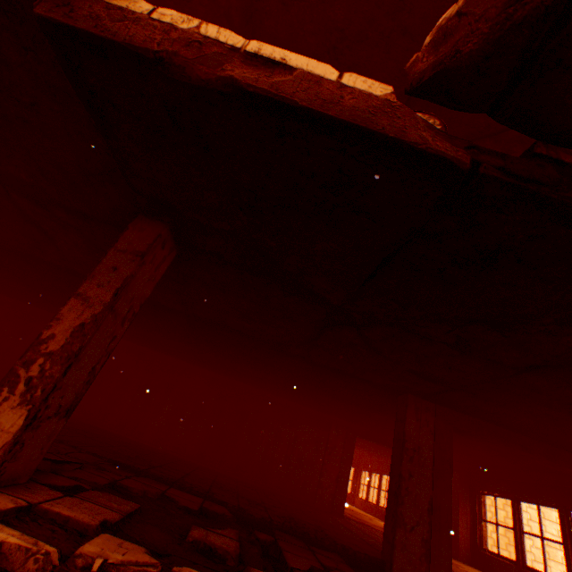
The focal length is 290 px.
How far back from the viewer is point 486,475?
908 cm

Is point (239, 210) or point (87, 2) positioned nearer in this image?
point (87, 2)

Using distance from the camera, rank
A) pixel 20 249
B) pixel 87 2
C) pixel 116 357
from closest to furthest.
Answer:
pixel 87 2 < pixel 20 249 < pixel 116 357

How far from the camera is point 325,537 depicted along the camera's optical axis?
4645 mm

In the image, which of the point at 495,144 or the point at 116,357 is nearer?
the point at 495,144

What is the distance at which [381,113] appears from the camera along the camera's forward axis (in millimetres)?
1522

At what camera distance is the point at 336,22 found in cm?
377

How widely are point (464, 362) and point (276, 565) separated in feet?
11.1

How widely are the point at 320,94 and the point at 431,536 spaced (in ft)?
20.8

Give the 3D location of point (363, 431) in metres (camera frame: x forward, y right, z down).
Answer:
(9.93, 2.68, 5.04)

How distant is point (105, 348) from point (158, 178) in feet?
6.08

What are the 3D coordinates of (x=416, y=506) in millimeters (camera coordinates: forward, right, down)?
(4797, 2181, 3695)

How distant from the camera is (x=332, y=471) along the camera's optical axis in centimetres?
920

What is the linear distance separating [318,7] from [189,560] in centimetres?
614

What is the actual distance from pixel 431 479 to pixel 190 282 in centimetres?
540

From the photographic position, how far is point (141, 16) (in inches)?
62.4

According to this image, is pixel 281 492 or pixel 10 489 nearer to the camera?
pixel 10 489

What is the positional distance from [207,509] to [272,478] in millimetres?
5575

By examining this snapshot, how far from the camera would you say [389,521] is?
480cm

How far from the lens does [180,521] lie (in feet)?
10.5

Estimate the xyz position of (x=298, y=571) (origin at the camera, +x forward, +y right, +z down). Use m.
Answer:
(2.98, 0.14, 2.98)

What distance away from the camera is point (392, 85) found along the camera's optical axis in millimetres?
4156

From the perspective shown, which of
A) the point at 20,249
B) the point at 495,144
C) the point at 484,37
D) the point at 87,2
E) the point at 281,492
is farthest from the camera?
the point at 281,492
